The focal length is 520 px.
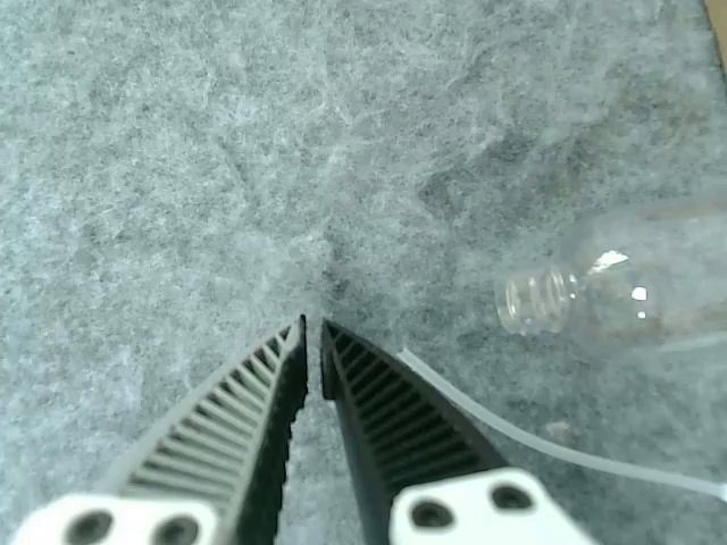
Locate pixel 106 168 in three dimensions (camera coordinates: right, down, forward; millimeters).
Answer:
(-78, -32, 165)

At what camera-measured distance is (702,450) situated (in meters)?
0.161

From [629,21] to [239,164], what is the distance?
0.135 metres

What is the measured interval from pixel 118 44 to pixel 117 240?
0.063 m

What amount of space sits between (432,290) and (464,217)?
25mm

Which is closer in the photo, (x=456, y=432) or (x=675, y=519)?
(x=456, y=432)

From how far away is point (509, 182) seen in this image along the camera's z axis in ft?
0.540

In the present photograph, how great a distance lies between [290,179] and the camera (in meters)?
0.166

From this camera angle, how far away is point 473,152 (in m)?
0.164

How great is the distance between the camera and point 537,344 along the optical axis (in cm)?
16.3

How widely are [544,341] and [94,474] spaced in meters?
0.146

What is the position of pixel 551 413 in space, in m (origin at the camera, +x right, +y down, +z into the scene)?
(0.062, 0.046, 0.163)

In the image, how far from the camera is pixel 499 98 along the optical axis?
0.166 m

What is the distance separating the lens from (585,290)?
0.153 m

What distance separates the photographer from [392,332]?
16.7 cm

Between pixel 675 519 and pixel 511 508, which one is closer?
pixel 511 508

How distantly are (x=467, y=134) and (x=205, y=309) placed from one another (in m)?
0.100

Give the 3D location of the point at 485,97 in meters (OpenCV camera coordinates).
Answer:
(0.042, -0.055, 0.166)

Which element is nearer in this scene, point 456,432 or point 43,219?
point 456,432

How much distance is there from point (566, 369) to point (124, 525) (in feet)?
0.442

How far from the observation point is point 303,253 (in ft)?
0.537
